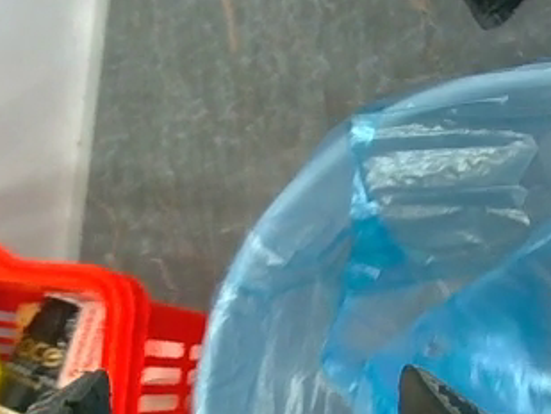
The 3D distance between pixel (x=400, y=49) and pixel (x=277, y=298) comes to 0.340 m.
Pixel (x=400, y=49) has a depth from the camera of 0.551 m.
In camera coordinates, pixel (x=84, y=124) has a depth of 0.727 m.
